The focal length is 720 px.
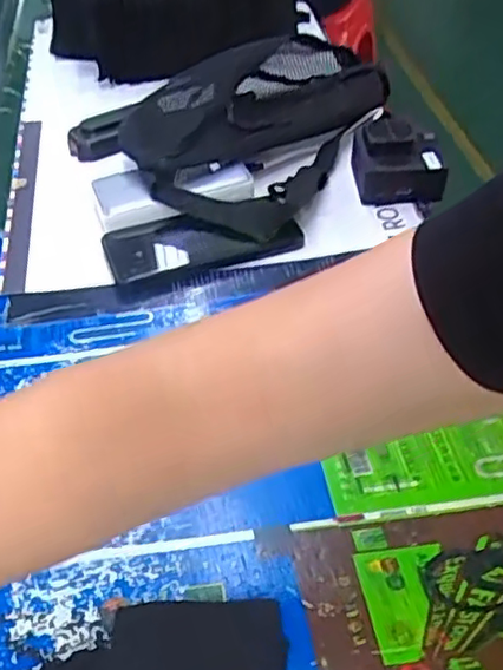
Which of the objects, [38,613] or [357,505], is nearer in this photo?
[38,613]

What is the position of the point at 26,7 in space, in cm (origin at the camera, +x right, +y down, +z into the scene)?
(-30.2, -43.2, 99.6)

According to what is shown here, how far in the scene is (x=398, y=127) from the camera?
0.654 m

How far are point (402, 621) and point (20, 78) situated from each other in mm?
751

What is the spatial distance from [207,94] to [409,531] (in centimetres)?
51.1

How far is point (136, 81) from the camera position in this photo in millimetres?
834

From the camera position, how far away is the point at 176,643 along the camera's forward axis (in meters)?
0.361

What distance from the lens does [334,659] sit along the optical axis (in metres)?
0.357

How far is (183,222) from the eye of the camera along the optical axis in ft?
2.048

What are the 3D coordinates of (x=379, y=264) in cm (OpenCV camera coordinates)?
(4.6, -2.4, 27.6)

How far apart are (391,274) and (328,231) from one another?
0.358m

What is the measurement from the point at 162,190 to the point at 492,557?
1.320 ft

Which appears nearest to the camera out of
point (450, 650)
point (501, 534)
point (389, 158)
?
point (450, 650)

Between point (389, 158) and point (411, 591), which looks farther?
point (389, 158)

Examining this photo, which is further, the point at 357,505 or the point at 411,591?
the point at 357,505

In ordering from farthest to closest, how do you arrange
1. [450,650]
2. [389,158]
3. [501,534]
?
[389,158] → [501,534] → [450,650]

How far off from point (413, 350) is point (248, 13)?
667mm

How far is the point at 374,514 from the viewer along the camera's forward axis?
42.2cm

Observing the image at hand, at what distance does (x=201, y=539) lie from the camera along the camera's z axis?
0.410 meters

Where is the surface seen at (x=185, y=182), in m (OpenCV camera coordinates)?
(-0.058, -0.130, 0.643)

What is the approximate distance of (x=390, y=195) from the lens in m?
0.642

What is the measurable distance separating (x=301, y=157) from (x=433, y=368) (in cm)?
47.3

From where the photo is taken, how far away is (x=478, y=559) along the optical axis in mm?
397
